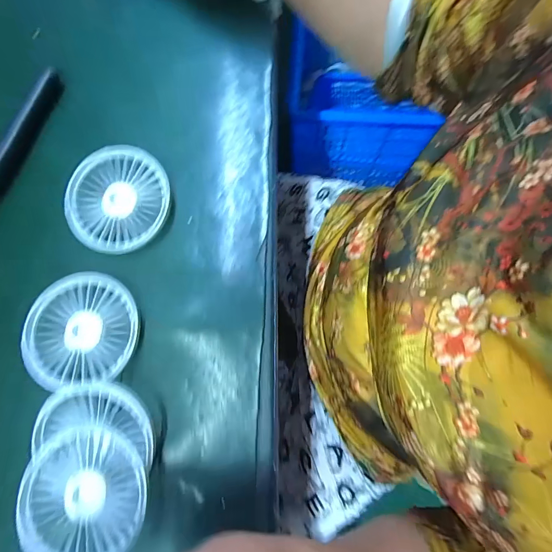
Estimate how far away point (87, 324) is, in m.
0.255
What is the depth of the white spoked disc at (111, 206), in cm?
28.0
